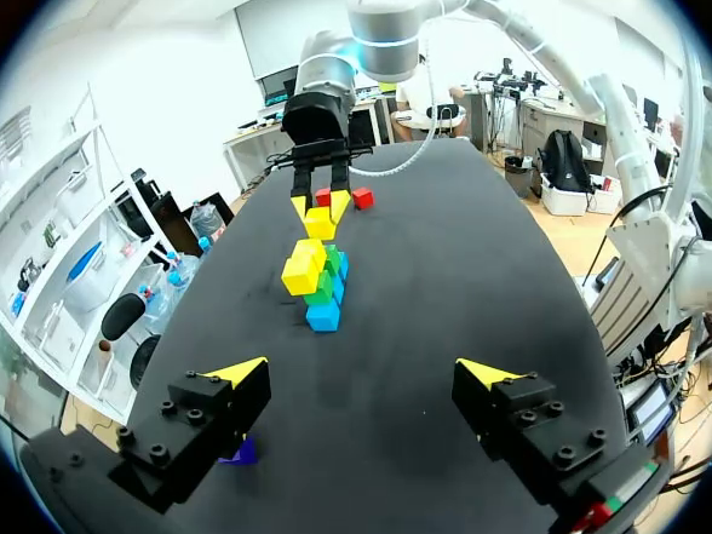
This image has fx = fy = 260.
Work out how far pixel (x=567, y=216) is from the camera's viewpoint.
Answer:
approximately 55.7 in
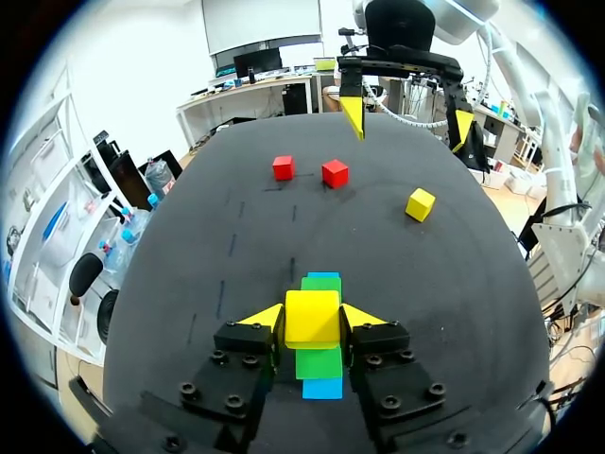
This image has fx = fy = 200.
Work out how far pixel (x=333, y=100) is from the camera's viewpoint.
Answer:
approximately 76.2 in
